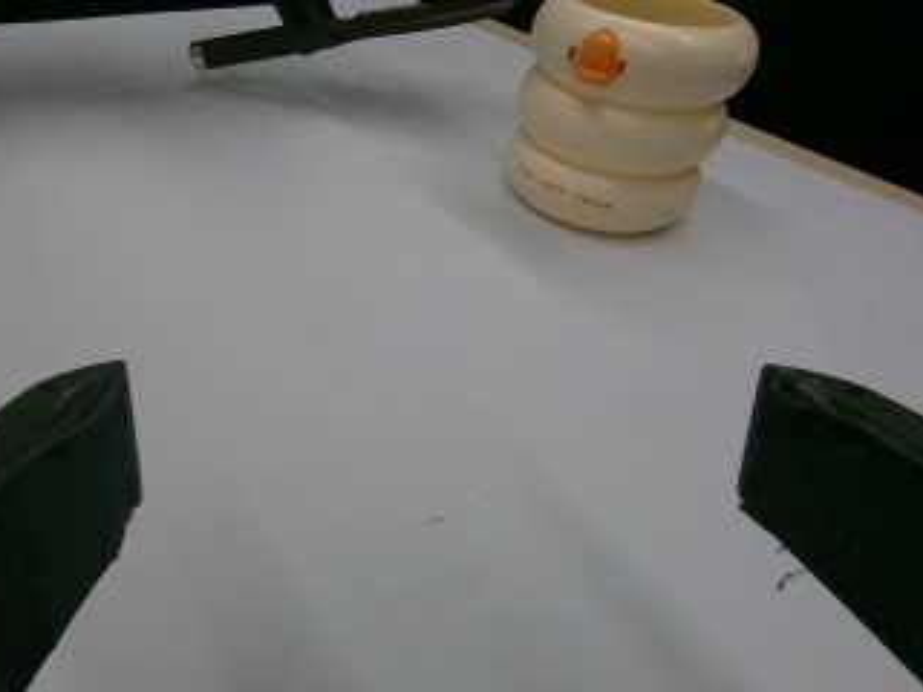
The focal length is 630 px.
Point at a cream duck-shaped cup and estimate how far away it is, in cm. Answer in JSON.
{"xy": [644, 61], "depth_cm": 25.9}
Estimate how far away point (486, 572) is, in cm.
17.5
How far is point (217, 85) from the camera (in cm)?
43.1
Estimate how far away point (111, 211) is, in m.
0.300
